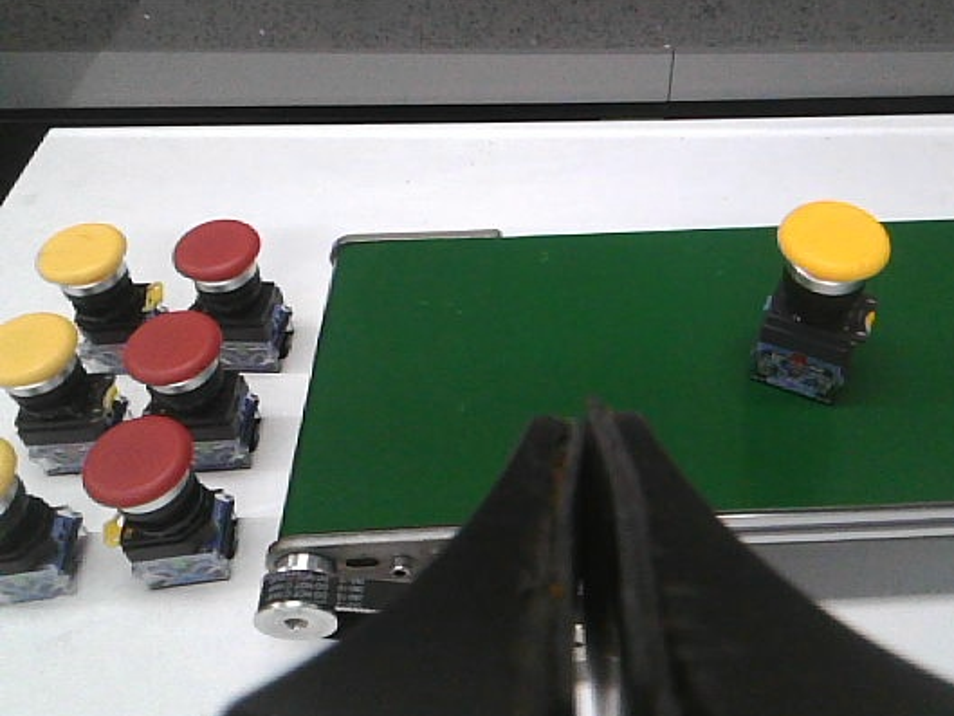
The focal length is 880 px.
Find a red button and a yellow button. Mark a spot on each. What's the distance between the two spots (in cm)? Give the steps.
Red button: pixel (141, 458), depth ≈ 32.7 cm
Yellow button: pixel (832, 238), depth ≈ 31.0 cm
Gap across the image ≈ 26.2 cm
Depth gap = 32.7 - 31.0 = 1.7 cm
Distance = sqrt(gap across the image^2 + depth gap^2) = sqrt(26.2^2 + 1.7^2) = 26.3 cm
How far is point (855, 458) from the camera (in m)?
0.332
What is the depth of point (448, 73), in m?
0.577
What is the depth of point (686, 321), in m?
0.382
